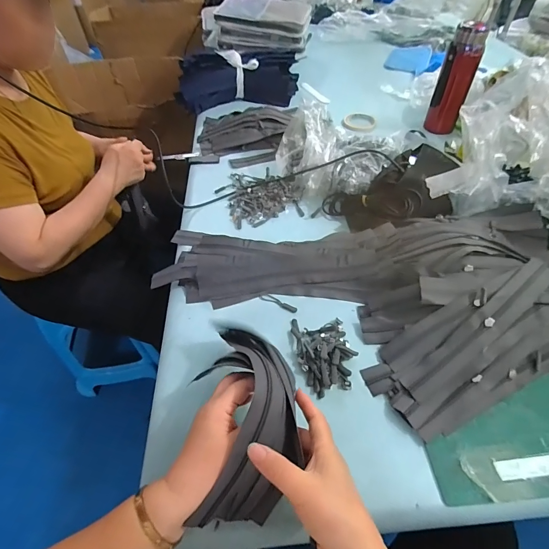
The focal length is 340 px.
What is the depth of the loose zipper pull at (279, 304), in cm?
54.5
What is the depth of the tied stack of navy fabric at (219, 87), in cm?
100.7
